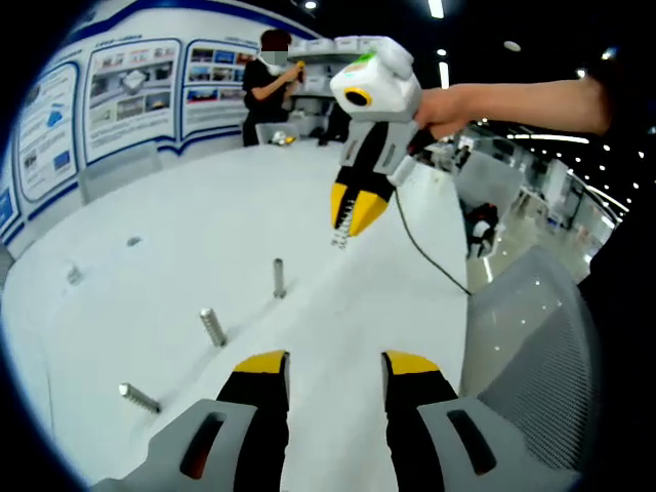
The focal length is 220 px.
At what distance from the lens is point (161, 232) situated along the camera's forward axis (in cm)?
35.6

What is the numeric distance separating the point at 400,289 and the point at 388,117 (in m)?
0.243

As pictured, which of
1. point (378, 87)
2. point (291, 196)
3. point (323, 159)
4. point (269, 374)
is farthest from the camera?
point (323, 159)

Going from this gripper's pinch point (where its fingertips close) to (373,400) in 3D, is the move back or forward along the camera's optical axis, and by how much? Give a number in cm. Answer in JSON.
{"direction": "forward", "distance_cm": 6.4}

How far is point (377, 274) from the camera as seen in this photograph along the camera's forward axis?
34.5 centimetres

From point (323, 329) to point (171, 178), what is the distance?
79.6cm

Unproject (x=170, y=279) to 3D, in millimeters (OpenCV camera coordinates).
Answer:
(-247, 43, 265)

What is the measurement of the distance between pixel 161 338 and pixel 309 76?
9.476 ft

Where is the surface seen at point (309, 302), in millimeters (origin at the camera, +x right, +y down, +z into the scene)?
(-30, 68, 279)

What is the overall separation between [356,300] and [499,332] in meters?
0.222

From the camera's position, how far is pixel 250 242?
0.369 m

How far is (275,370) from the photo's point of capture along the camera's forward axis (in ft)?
0.268

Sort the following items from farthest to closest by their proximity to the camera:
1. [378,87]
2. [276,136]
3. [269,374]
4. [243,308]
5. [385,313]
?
[276,136] → [385,313] → [243,308] → [378,87] → [269,374]

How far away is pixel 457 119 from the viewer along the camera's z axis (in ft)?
0.645

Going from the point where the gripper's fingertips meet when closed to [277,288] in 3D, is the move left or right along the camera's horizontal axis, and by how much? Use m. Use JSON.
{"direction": "left", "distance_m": 0.073}

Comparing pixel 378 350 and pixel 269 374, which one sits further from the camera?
pixel 378 350

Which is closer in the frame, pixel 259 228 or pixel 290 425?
pixel 290 425

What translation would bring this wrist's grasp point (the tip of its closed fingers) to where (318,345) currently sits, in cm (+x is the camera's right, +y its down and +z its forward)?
(-1.9, 4.8, 11.3)

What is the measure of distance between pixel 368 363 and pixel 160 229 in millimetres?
469

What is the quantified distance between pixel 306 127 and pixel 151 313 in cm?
251.4

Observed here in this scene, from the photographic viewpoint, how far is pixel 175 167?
75.3 centimetres

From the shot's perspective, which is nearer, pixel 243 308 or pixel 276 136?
pixel 243 308

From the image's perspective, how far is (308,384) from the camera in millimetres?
188

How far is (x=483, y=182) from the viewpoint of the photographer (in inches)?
40.12

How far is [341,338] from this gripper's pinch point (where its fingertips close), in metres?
0.132

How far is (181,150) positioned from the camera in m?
1.644

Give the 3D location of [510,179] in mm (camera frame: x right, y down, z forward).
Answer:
(1000, -397, 861)
